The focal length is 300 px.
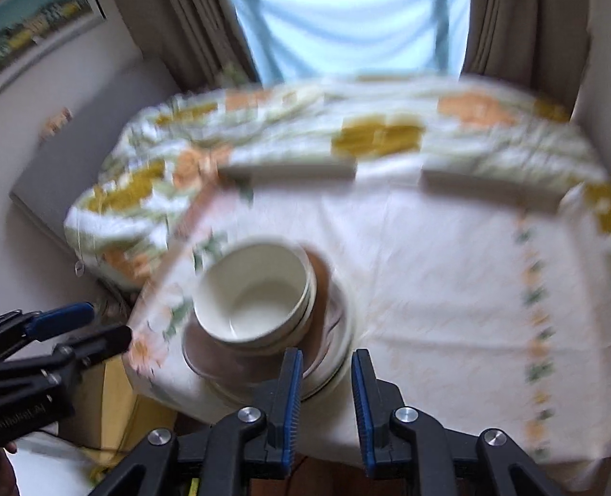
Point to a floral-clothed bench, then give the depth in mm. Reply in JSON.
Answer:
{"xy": [444, 293], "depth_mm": 301}

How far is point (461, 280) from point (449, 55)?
54.61 inches

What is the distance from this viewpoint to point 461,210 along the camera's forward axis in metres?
0.364

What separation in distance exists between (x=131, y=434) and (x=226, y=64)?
5.497 feet

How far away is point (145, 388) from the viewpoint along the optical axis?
0.320m

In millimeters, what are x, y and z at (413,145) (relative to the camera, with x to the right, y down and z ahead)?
(294, -292, 741)

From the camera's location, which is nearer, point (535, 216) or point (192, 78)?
point (535, 216)

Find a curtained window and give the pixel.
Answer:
(348, 19)

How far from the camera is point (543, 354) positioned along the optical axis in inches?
8.80

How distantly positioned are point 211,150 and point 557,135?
1224 millimetres

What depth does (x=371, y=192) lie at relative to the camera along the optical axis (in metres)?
0.419

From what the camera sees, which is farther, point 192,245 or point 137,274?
point 137,274

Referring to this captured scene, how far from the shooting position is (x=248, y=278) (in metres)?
0.291

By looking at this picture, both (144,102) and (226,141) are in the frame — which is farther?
(144,102)

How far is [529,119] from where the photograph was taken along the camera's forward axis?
0.740 m

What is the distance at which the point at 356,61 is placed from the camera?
1273 millimetres

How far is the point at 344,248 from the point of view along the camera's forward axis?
0.371 m

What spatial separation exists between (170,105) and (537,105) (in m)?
1.590

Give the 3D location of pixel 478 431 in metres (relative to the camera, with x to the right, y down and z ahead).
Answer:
(0.164, 0.170, 0.202)
